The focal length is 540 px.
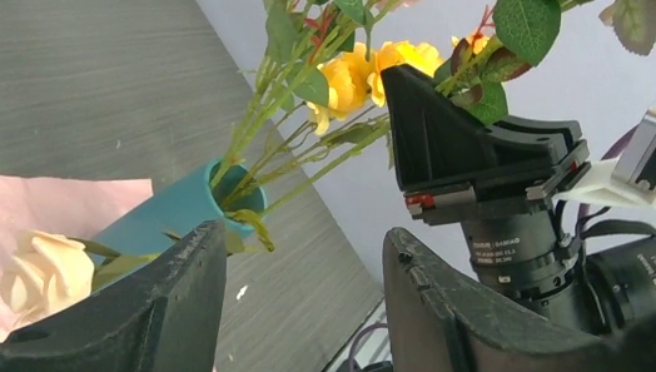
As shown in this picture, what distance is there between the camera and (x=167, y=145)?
0.74 meters

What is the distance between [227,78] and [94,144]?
0.32 m

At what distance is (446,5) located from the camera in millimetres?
806

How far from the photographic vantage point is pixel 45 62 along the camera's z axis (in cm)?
65.2

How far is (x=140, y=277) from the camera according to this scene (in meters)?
0.10

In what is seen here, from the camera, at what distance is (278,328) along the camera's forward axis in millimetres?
731

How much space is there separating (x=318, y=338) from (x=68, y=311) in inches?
28.47

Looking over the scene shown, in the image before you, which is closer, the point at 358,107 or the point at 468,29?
the point at 358,107

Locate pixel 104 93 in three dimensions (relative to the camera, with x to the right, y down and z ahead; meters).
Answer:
(-0.295, -0.122, 0.699)

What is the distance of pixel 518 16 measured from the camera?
0.28 metres

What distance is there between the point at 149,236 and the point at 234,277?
251 mm

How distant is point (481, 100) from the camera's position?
0.32 m

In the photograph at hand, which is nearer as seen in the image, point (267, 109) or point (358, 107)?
point (267, 109)

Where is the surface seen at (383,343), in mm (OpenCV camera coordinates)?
(89, 253, 882)

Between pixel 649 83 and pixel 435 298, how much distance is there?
0.78 meters

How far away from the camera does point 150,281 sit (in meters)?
0.10

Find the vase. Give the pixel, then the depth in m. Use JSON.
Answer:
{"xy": [169, 213], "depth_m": 0.469}

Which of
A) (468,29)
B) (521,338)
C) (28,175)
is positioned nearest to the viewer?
(521,338)
